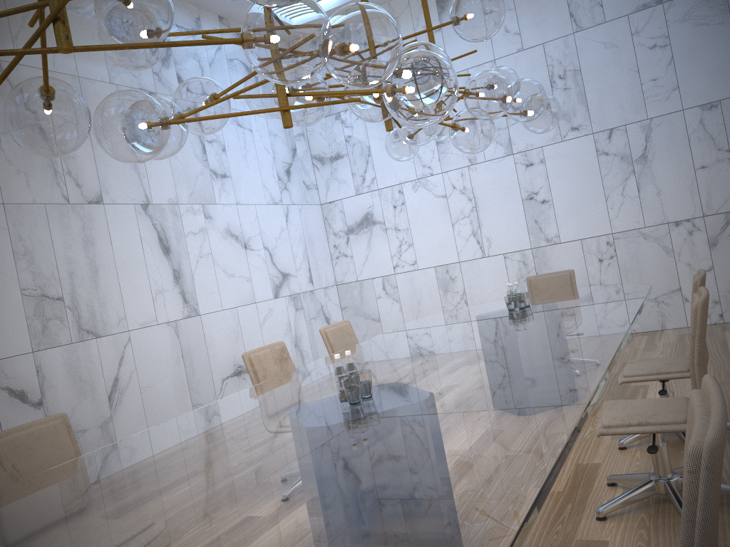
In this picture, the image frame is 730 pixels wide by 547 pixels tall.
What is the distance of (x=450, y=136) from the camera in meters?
3.92

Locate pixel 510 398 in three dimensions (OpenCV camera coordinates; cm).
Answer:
(52, 45, 228)

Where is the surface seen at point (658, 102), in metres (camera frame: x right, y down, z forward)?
(3.42, -2.00, 7.38)

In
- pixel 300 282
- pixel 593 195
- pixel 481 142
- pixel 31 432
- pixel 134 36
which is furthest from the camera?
pixel 300 282

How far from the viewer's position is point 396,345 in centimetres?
438

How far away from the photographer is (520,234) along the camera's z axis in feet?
27.1

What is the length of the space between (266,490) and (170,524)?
0.27m

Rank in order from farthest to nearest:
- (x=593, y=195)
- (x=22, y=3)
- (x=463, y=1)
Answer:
(x=593, y=195) → (x=22, y=3) → (x=463, y=1)

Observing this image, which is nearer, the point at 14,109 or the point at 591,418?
the point at 14,109

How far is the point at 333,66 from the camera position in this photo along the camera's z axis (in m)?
2.12

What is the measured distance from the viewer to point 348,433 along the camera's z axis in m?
2.23

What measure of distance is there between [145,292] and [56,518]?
4685mm

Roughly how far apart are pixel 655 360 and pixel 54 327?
473cm

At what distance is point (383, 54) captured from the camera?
2075mm

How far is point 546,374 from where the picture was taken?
2546 mm

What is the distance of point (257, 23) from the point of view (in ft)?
6.13

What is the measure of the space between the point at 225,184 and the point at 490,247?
3540mm

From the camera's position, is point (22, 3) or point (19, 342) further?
point (22, 3)

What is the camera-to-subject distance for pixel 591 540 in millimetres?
2839

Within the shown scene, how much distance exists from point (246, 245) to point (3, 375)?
11.2 ft

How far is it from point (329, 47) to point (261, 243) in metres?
6.33

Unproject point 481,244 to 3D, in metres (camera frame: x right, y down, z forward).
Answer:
(1.57, -0.39, 8.52)

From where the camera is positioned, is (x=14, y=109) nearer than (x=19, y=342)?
Yes
